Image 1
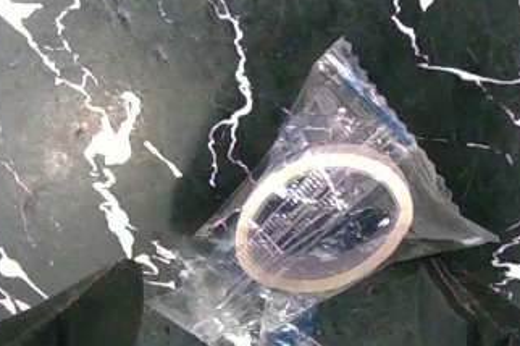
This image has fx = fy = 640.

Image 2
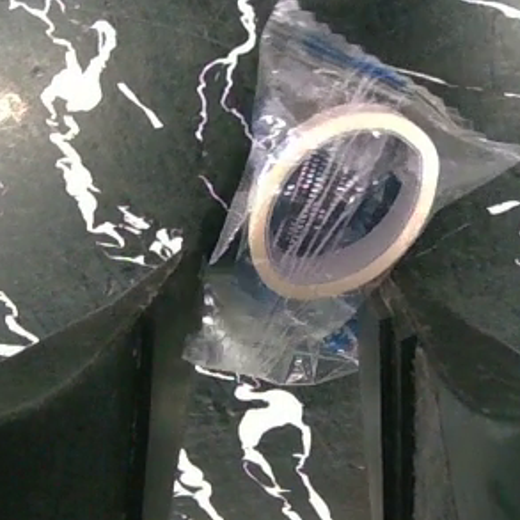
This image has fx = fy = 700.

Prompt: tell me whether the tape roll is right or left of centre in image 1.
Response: Right

